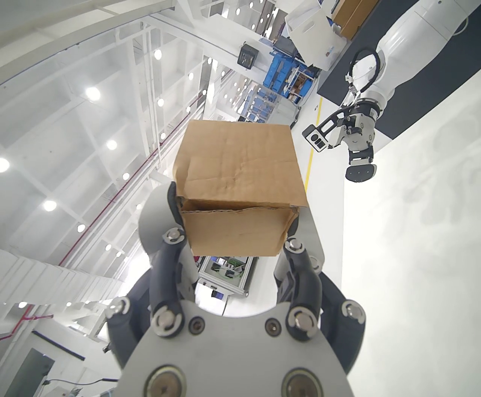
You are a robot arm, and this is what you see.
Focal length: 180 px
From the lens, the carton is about 4 inches away.
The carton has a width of 3 inches.
